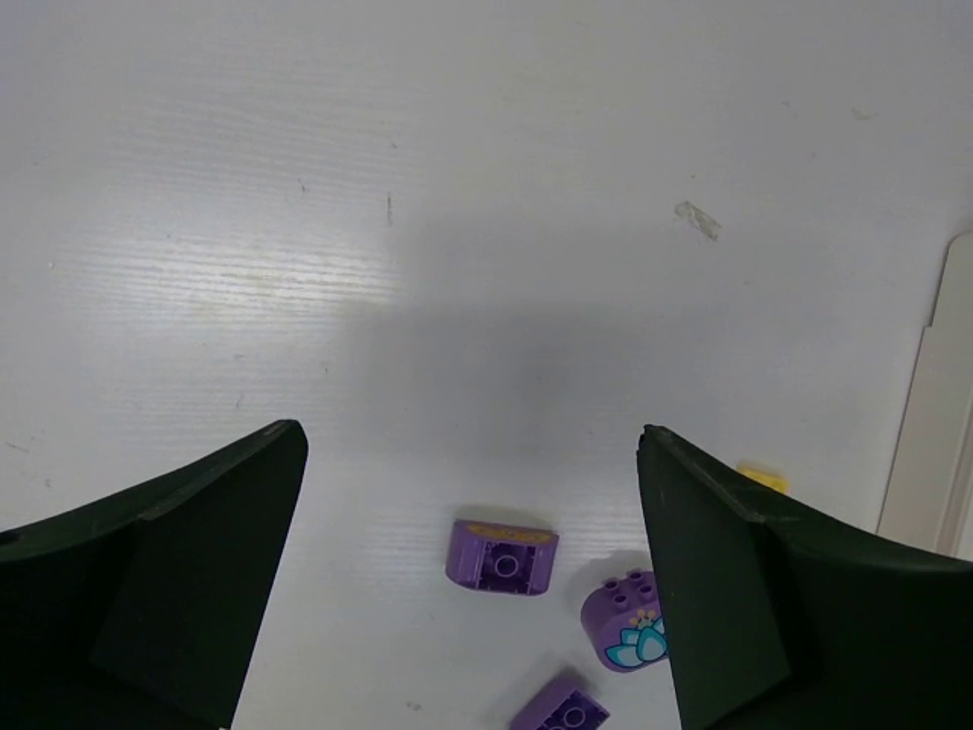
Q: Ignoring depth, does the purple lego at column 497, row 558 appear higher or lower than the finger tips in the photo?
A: Lower.
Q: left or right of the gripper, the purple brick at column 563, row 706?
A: Right.
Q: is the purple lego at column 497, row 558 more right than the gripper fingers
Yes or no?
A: Yes.
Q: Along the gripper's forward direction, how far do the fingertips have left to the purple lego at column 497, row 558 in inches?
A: About 1.9 in.
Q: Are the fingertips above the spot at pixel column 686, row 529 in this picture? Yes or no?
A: Yes.
